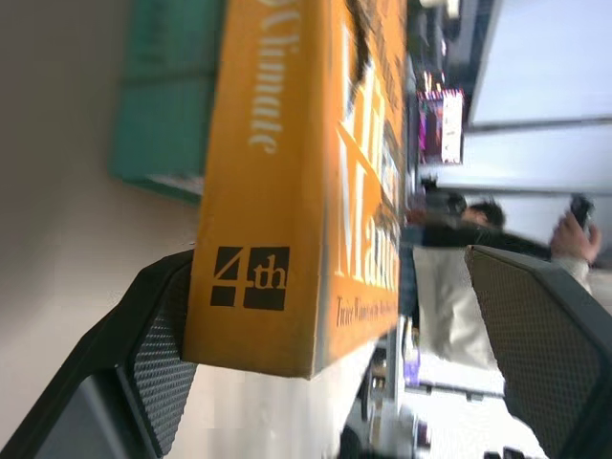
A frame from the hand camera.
**Could you estimate how far pixel <349, 310> is from the camera (m)? Just the number.**
0.096

**Give me the depth of pixel <182, 187>. Report lengths in m. Just the number.**
0.125

**Does pixel <168, 345> sit beyond the 0.13 m mark from the camera?**
No.

**In this image, is pixel <323, 273> over 0.2 m away from the camera?**
No.

**So how far away from us is pixel <312, 329> in this picture (m)? Just the number.**
0.068

